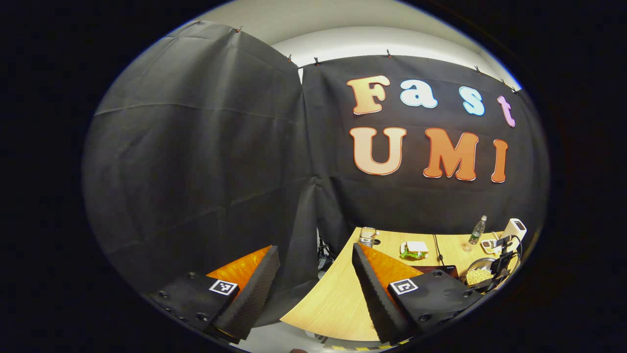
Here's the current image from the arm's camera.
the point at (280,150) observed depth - 701 mm.
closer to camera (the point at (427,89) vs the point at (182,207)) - The point at (182,207).
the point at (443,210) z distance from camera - 639 mm.
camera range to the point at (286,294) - 713 mm.
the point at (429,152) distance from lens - 647 mm.
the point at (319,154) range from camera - 925 mm.
